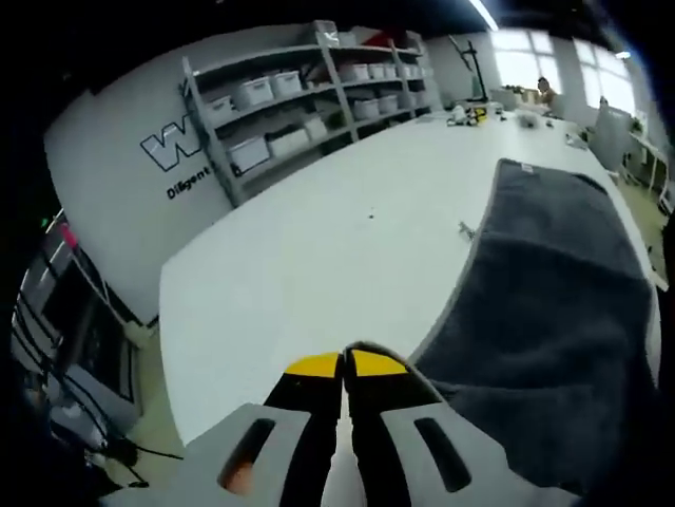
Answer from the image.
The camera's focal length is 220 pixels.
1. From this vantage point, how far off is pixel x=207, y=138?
about 60.3 in
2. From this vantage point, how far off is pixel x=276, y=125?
about 88.9 in
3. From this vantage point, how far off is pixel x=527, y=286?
about 7.5 in
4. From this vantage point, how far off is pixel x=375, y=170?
about 24.8 in
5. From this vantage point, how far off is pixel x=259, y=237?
about 20.1 in
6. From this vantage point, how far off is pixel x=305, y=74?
about 87.8 in
